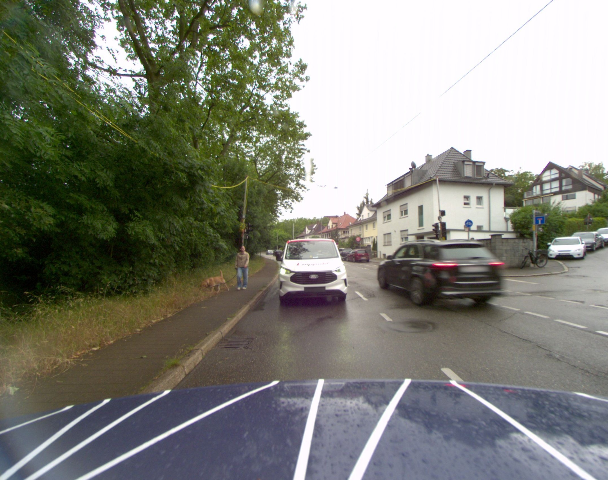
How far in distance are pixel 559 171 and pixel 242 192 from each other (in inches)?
2461

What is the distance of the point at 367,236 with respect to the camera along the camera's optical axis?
2106 inches

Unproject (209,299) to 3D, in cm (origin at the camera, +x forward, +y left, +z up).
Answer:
(810, 290, -186)

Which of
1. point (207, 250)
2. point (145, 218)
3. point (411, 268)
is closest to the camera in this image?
point (145, 218)

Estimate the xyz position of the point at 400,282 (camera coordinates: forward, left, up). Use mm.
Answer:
(7625, -2975, -1310)

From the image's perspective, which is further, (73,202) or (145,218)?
(145,218)

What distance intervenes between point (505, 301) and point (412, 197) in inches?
949

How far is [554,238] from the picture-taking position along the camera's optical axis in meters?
19.0

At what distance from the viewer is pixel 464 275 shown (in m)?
4.89

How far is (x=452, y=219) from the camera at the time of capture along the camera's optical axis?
76.4 ft

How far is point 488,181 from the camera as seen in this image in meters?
23.5

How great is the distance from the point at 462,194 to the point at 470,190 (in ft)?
3.14

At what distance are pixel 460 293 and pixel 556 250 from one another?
1842 centimetres

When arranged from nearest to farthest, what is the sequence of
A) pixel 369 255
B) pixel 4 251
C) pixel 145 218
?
pixel 4 251
pixel 145 218
pixel 369 255

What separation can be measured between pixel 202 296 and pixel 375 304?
537 centimetres

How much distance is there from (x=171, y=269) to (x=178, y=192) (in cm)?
394

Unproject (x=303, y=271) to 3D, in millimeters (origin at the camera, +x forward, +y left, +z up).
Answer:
(6881, -17, -859)

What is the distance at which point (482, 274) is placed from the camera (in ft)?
15.5

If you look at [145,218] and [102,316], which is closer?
[102,316]

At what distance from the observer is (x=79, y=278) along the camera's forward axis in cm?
604

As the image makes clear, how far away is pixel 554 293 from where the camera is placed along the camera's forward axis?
7806 millimetres

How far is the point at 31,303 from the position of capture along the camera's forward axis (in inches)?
214
